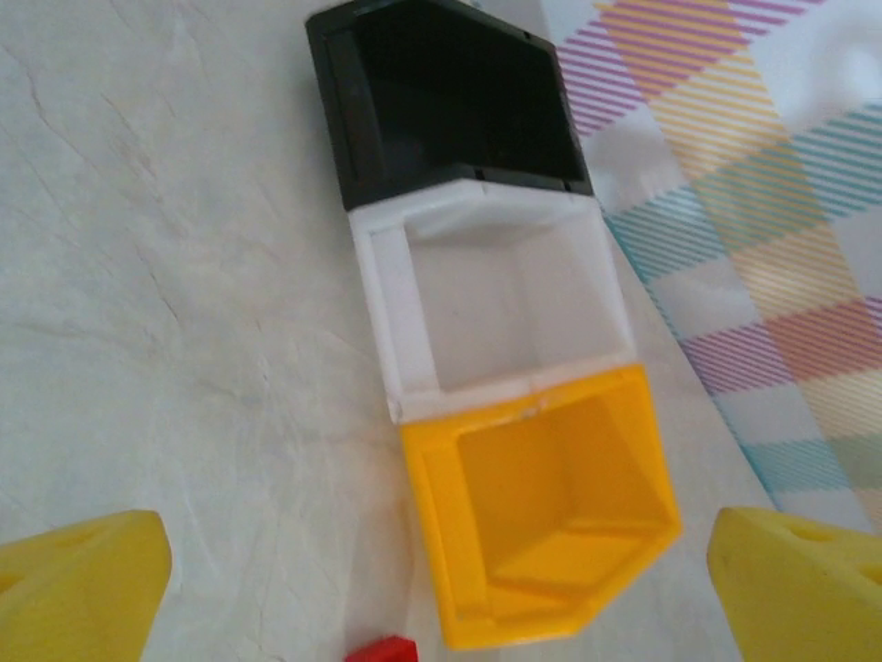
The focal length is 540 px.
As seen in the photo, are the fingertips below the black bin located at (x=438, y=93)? yes
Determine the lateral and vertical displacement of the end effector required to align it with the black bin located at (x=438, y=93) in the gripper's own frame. 0.005 meters right, then 0.056 meters up
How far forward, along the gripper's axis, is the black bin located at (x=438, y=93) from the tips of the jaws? ~0.386 meters
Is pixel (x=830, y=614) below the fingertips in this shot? yes
